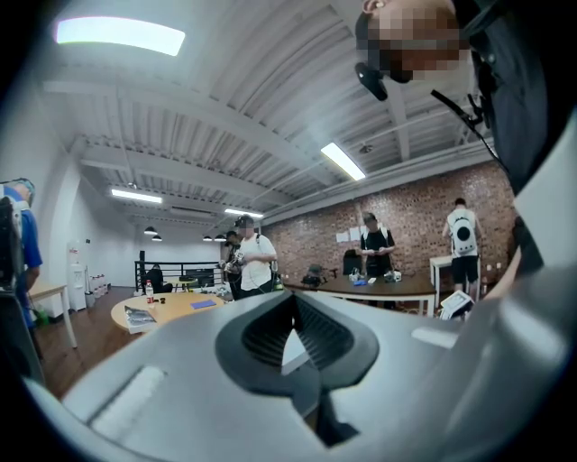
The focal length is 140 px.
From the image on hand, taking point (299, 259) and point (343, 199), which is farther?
point (299, 259)

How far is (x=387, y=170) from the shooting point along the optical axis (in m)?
2.187

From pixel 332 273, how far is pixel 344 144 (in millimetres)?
2896

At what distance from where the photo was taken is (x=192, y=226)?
4.307 meters

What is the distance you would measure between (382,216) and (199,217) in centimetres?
563.0

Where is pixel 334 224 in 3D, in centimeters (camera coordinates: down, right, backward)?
(-4.6, 116.8, -338.6)

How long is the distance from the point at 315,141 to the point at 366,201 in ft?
5.937

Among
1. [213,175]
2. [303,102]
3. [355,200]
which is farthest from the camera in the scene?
[355,200]

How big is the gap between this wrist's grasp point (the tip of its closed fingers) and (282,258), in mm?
4528

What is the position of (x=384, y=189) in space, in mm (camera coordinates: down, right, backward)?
(-805, 2121, -2629)

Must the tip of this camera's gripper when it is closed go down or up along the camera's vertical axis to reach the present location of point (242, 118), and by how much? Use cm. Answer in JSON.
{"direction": "up", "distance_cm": 143.7}

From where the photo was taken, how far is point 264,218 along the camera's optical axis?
5.426 metres

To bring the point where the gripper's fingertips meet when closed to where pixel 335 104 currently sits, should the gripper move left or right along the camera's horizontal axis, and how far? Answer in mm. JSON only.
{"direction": "right", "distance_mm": 596}

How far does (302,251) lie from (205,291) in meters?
3.116

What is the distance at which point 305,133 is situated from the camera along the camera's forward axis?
6.236ft

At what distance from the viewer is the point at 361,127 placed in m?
1.724

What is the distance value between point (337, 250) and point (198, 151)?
363.2 cm

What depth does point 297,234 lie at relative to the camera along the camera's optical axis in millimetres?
4221

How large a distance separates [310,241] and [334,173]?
192.1 centimetres

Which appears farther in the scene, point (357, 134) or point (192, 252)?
point (192, 252)

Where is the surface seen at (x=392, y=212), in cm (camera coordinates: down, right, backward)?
(-28.7, 219.2, -248.4)

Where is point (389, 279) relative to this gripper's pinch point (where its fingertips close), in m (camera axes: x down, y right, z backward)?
(0.531, 1.093, -1.129)

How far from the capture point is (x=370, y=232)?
1809 millimetres

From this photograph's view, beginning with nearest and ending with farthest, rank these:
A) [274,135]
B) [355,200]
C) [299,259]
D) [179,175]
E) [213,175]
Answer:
[274,135] < [179,175] < [213,175] < [355,200] < [299,259]

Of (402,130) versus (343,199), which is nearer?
(402,130)

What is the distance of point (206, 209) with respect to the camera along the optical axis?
4011 millimetres

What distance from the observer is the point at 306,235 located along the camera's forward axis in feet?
12.984
